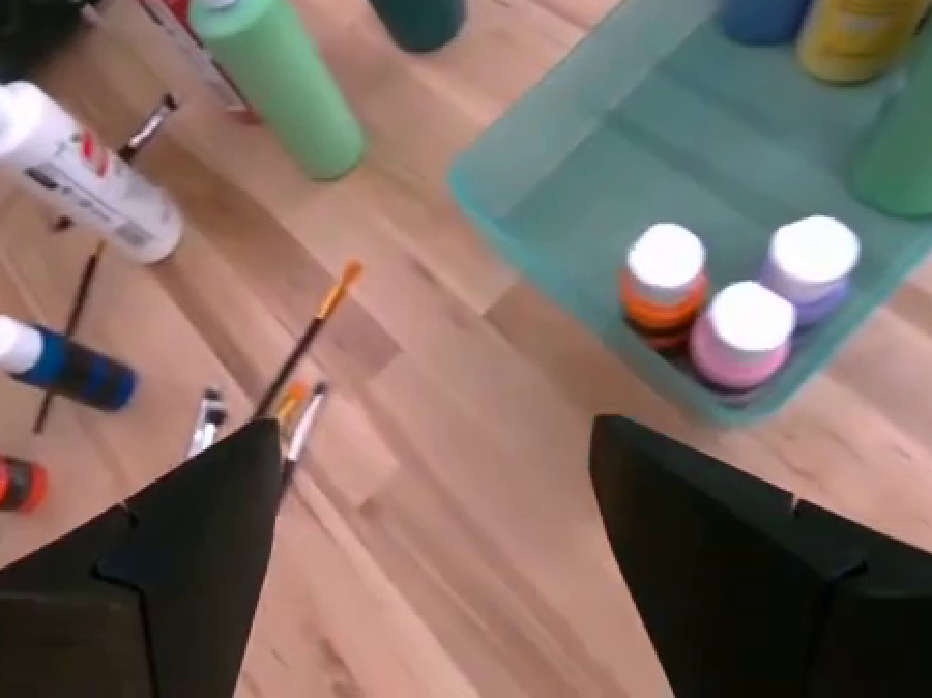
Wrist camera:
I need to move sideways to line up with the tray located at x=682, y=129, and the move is 6 inches to the right.
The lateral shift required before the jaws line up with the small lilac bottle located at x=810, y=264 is 6 inches to the right.
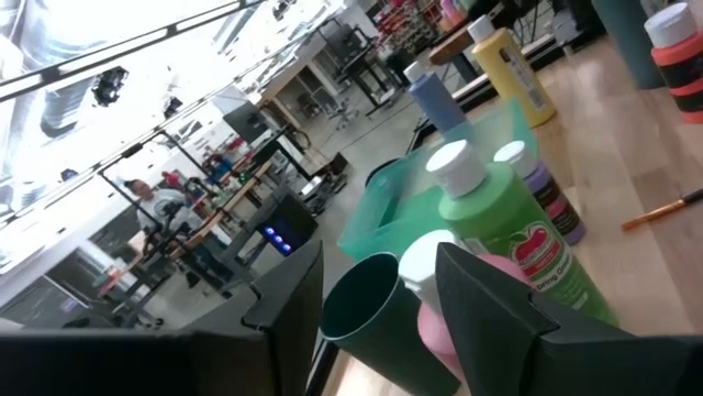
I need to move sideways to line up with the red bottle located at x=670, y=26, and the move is 9 inches to the right.
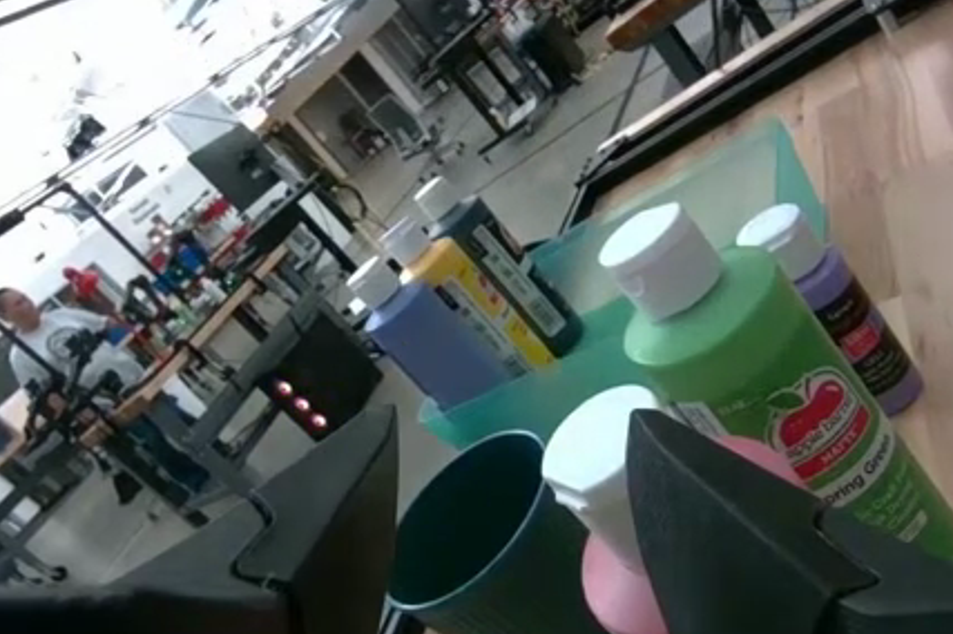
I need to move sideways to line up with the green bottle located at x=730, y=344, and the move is 2 inches to the right.
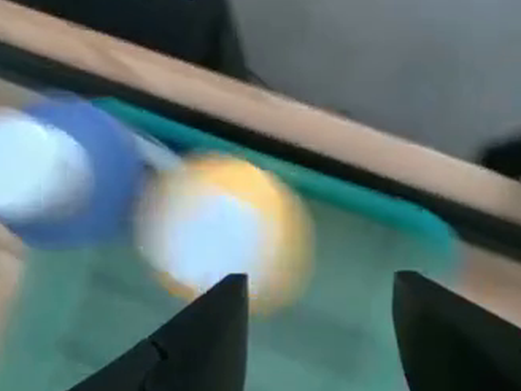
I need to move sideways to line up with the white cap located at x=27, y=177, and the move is 3 inches to the left.
